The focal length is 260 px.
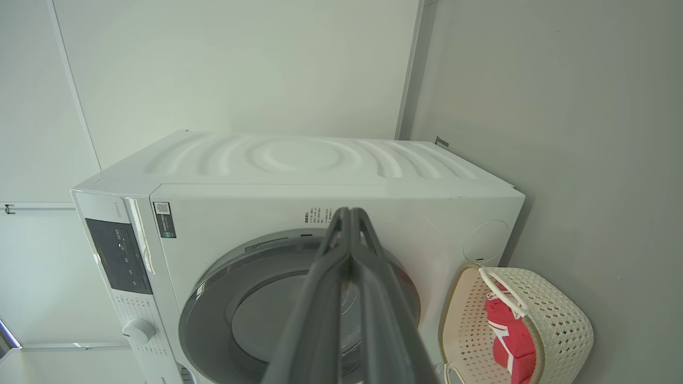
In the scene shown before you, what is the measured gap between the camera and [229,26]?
2.231 ft

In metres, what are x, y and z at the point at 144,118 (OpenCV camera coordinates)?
(-0.545, -0.203, 0.729)

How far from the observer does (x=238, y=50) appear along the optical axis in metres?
0.70

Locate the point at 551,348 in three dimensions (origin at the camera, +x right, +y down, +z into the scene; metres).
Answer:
(0.253, 0.189, 0.299)

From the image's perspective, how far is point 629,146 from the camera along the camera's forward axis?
0.28m

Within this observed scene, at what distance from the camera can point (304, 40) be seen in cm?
72.6

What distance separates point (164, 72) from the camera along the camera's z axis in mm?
700

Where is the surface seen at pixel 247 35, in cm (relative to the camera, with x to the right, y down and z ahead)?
(-24.2, -41.2, 69.3)

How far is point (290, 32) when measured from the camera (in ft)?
2.34

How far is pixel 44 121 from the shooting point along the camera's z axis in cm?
68.1

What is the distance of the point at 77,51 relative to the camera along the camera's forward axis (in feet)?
2.17

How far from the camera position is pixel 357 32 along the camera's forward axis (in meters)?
0.74
